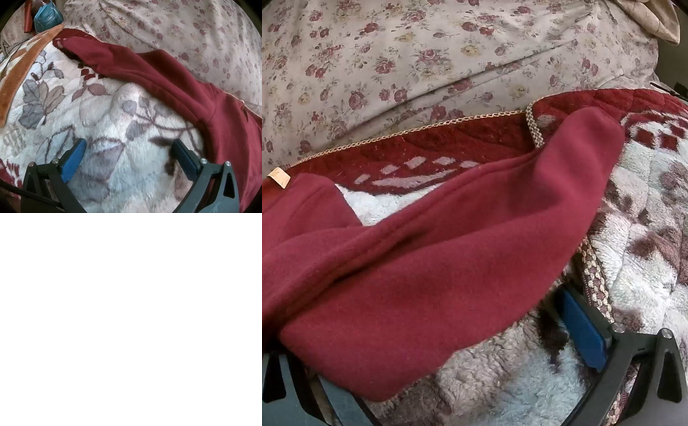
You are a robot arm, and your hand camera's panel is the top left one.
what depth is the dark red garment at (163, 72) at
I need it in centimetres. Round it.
17cm
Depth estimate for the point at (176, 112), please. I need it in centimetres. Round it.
14cm
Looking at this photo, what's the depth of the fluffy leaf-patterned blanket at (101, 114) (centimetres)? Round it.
13cm
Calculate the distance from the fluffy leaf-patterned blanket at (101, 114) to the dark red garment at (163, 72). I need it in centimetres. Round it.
14cm
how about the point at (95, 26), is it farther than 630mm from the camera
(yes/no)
no
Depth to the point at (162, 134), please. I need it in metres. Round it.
0.12m
